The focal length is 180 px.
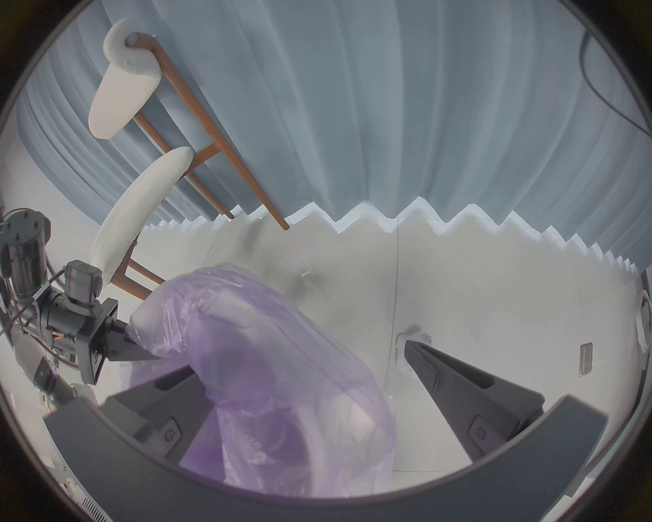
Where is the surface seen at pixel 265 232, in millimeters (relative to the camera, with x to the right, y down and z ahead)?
(-251, -121, 701)

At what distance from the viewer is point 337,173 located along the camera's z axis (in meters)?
0.450

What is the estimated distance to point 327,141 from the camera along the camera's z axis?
36.6cm

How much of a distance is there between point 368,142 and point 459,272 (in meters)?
0.451

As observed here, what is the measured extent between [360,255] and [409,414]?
18.68 inches

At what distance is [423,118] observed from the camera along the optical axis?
11.83 inches

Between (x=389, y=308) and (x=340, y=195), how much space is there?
0.362 meters

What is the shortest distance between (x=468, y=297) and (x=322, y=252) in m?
0.477

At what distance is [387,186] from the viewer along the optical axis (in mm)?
442

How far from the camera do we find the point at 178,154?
282mm

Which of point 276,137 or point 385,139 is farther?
point 276,137

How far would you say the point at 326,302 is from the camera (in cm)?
51.2

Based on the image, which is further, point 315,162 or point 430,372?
point 315,162

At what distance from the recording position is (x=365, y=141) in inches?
15.50

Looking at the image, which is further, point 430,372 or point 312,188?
point 312,188

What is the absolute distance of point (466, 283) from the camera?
16.92 inches

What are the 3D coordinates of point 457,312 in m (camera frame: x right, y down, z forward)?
(0.369, 0.141, 0.406)

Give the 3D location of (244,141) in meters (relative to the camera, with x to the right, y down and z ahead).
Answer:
(-0.217, -0.320, 0.388)

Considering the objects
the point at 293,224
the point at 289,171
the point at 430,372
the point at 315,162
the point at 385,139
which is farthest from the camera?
the point at 293,224

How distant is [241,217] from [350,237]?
0.543m

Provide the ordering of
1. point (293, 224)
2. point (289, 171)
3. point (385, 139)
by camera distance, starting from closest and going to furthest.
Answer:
point (385, 139), point (289, 171), point (293, 224)

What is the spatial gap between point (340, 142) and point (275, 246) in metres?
0.423

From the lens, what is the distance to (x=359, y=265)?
53.9 centimetres
